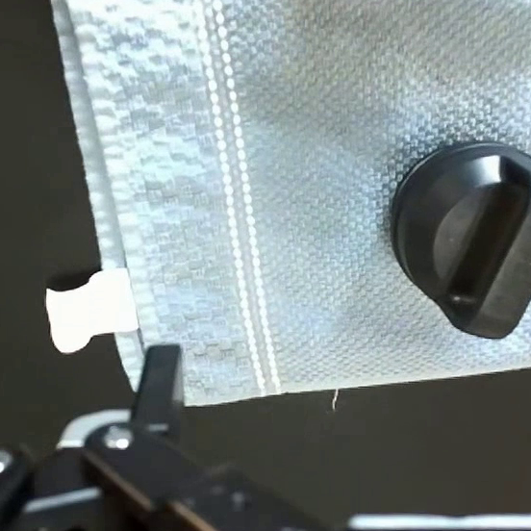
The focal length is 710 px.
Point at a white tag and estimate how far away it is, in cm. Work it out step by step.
Pixel: (88, 314)
Endpoints: (49, 324), (133, 296)
Span in the image = sqrt((133 - 49)^2 + (324 - 296)^2) = 89 px
True span: about 4.6 cm
Distance = focal length * true span / span in the image = 710 * 4.6 / 89 = 36.7 cm
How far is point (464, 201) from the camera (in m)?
0.296
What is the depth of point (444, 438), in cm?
42.4
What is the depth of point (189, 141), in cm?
33.7
